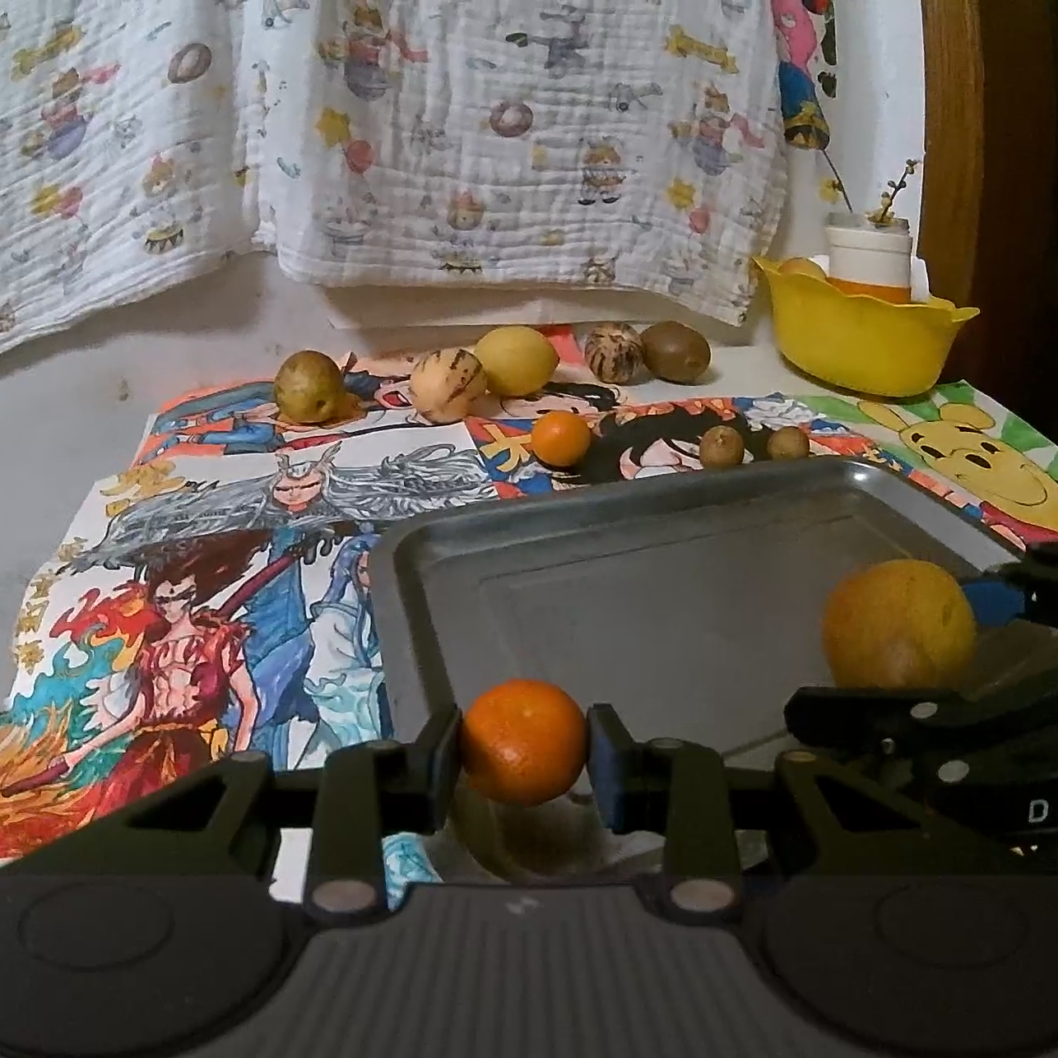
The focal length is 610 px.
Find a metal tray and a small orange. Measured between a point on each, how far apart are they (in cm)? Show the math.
Metal tray: at (670, 599), depth ~ 25.2 cm
Small orange: at (524, 733), depth ~ 13.7 cm
Difference in the image plane ~ 6.7 cm
Depth difference = 25.2 - 13.7 = 11.5 cm
Straight-line distance = sqrt(difference in the image plane**2 + depth difference**2) = sqrt(6.7**2 + 11.5**2) = 13.3 cm
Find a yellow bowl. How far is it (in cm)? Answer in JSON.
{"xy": [862, 343], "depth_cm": 42.7}
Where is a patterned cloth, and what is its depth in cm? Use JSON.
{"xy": [474, 102], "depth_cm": 37.4}
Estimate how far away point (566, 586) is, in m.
0.260
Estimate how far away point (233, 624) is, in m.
0.231
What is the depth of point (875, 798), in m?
0.077
